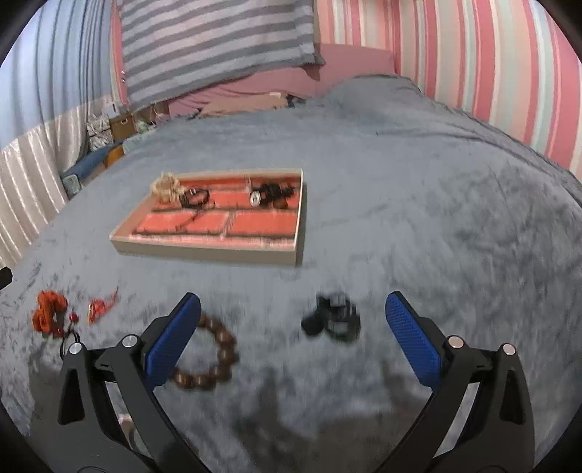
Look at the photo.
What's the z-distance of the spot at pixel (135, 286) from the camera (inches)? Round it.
10 in.
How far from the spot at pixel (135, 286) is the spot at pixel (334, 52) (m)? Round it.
2.00 m.
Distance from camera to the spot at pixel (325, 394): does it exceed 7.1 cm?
Yes.
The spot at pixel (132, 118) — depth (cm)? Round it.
164 cm.
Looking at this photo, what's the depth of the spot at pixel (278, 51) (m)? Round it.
1.34 m.
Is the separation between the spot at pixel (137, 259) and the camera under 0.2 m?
No.
